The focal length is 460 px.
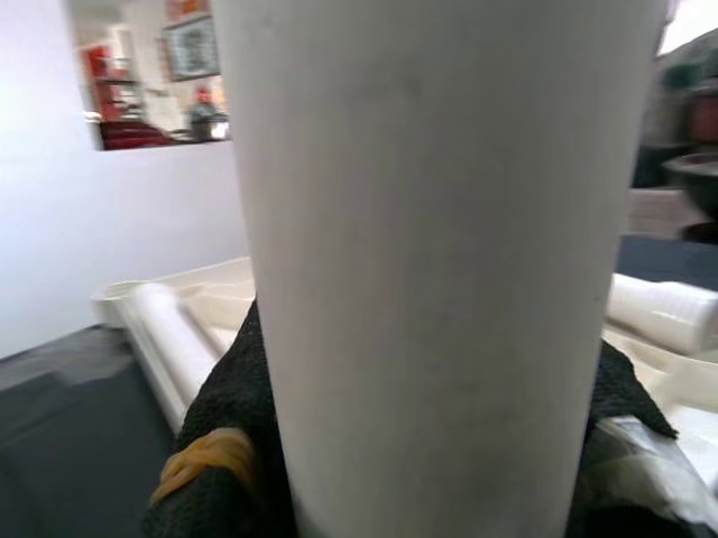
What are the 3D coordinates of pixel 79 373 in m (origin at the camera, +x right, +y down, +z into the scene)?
(-0.260, 0.102, 0.418)

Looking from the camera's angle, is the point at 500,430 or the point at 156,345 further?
the point at 156,345

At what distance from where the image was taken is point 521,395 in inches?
2.19

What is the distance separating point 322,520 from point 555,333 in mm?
37

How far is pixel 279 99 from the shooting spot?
0.05m

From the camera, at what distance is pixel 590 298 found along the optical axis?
55mm

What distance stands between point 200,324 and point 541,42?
445 millimetres

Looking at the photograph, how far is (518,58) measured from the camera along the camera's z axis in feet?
0.14

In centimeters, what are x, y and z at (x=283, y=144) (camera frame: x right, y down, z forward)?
(-0.9, -1.3, 5.0)

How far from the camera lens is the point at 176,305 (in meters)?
0.46

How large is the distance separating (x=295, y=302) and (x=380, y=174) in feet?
0.06

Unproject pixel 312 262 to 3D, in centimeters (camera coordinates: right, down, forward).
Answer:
(-0.6, 0.0, 5.3)

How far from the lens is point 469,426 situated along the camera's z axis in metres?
0.06

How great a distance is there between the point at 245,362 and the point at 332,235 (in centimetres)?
2.8

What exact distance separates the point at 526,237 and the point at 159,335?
41.9 cm

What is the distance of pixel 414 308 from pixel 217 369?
0.04 m

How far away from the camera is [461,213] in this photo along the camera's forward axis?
0.154ft

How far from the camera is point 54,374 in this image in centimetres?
41.6

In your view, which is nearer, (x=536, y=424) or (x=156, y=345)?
(x=536, y=424)

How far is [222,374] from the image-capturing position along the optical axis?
0.07 meters

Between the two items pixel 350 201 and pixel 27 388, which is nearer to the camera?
pixel 350 201
